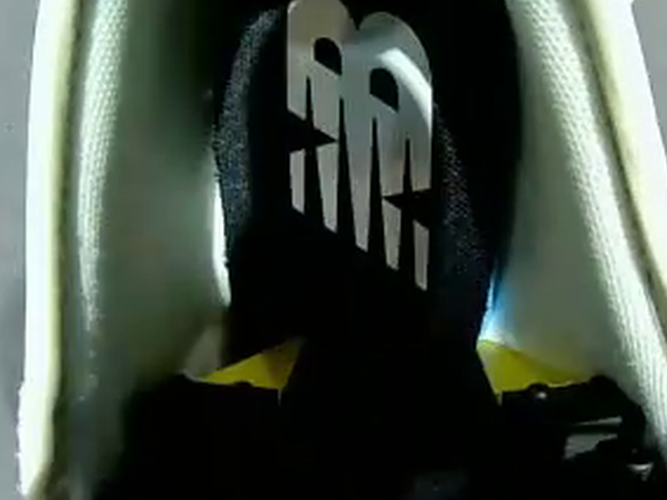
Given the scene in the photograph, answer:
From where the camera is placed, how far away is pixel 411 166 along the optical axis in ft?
0.331

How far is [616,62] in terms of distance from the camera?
0.047 metres

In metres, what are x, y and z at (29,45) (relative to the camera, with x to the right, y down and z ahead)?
(-0.105, -0.061, 0.135)

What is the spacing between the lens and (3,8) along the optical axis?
0.435ft

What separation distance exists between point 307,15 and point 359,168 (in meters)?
0.036

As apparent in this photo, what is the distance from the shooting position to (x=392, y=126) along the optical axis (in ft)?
0.328

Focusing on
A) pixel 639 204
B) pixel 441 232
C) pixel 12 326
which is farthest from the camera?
pixel 12 326

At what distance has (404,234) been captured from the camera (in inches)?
4.10

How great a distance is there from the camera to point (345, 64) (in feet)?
0.328

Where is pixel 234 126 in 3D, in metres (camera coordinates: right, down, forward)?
(-0.023, -0.027, 0.109)

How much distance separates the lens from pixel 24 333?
0.503ft

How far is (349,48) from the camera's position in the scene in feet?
0.326

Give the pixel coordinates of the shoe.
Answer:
(121, 67)

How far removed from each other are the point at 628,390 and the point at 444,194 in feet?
0.177

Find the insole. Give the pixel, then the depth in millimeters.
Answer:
(359, 149), 103 millimeters

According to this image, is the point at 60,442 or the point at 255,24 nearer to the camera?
the point at 60,442

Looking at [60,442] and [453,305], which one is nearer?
[60,442]
